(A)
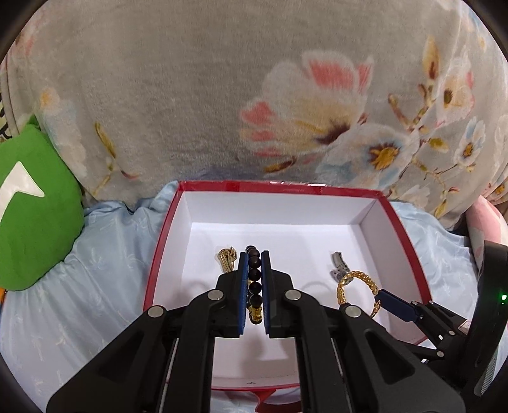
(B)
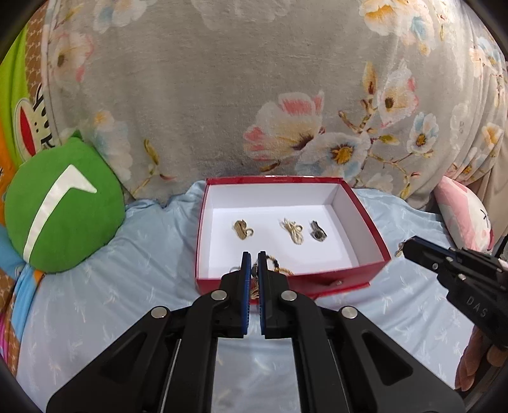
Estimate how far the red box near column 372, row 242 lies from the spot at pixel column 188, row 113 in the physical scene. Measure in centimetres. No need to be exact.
Approximately 45 cm.
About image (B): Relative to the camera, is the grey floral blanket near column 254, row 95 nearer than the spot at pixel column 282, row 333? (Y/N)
N.
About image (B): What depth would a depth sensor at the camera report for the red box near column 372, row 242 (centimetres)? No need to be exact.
Approximately 33 cm.
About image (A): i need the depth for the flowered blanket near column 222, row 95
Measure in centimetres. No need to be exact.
Approximately 21 cm.
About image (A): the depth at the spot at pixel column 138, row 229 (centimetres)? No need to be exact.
Approximately 28 cm.
